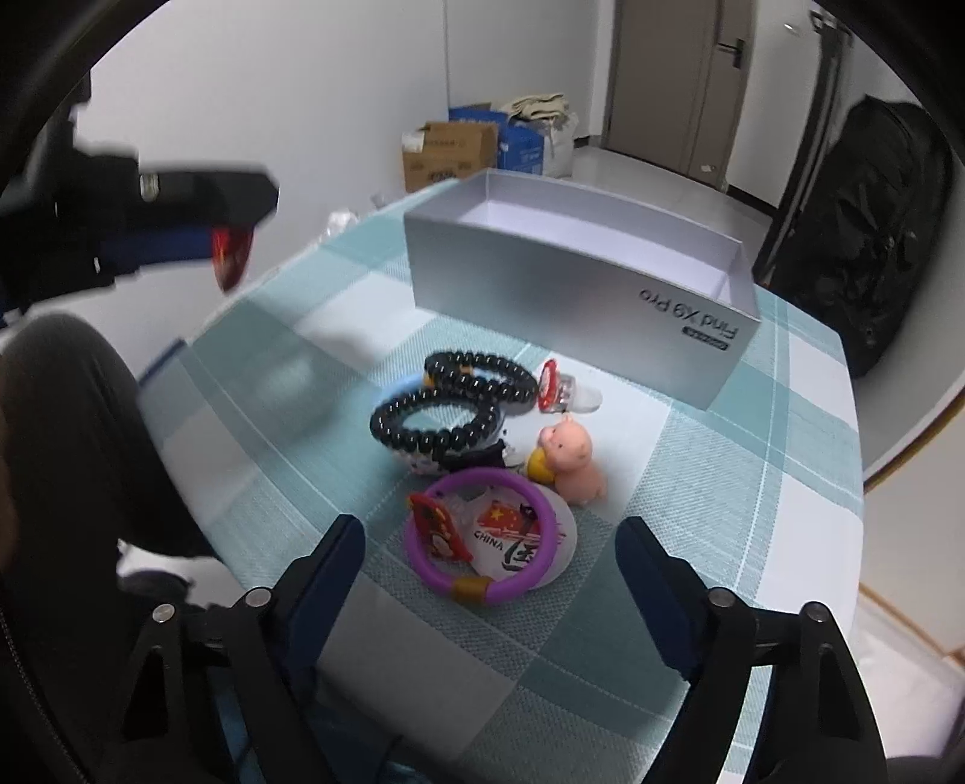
To photograph it on a seamless paper sweep, which of the pink pig charm or the grey box at [625, 287] would need the longer sheet?
The grey box
If the left arm grips the pink pig charm across its width and the right arm grips the grey box at [625, 287] the same way, which arm's gripper is open wider, right arm or left arm?
Right arm
